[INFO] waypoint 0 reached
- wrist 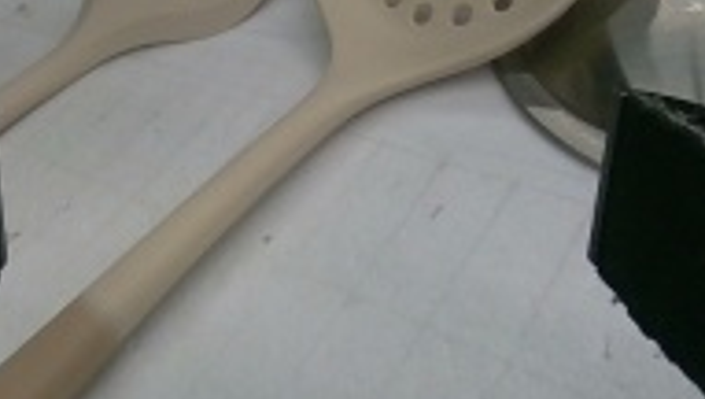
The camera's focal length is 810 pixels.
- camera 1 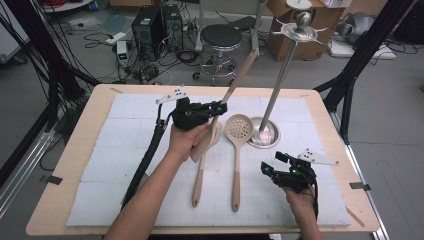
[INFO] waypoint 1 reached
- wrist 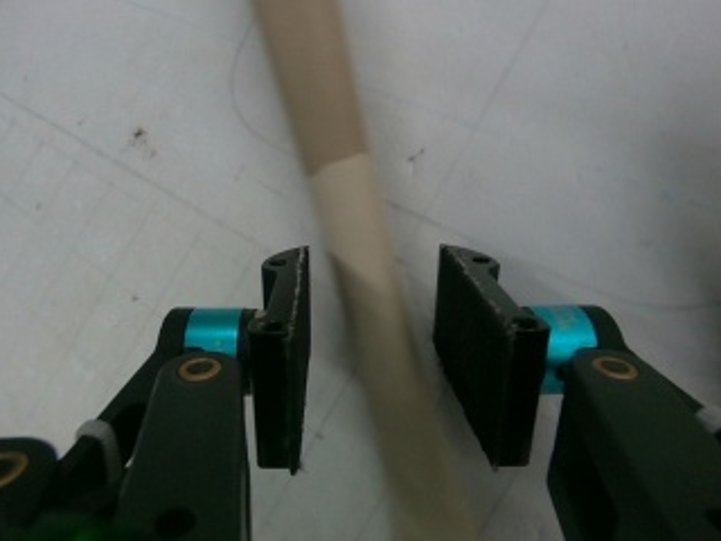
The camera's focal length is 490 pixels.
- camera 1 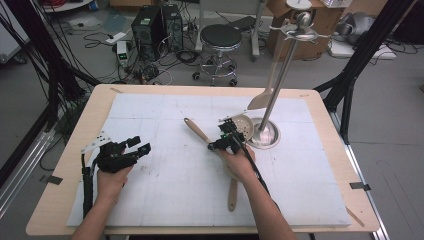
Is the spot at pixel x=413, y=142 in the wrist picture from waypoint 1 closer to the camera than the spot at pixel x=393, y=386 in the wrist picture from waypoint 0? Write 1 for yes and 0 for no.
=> 1
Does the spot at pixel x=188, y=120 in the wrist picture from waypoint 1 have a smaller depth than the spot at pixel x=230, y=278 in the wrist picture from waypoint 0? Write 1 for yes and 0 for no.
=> 1
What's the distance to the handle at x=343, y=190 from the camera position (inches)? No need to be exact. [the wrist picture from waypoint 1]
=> 5 inches
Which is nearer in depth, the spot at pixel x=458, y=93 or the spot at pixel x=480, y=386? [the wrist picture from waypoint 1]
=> the spot at pixel x=480, y=386
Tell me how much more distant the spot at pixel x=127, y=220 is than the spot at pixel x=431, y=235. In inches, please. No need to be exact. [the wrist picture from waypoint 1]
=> 1 inch
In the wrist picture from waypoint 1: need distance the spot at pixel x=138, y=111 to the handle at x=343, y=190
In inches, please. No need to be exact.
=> 3 inches
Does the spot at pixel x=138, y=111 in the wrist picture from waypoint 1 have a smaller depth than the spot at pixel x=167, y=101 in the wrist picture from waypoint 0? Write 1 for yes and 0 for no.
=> 1
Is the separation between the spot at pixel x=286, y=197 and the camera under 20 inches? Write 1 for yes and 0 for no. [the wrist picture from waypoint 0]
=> 1
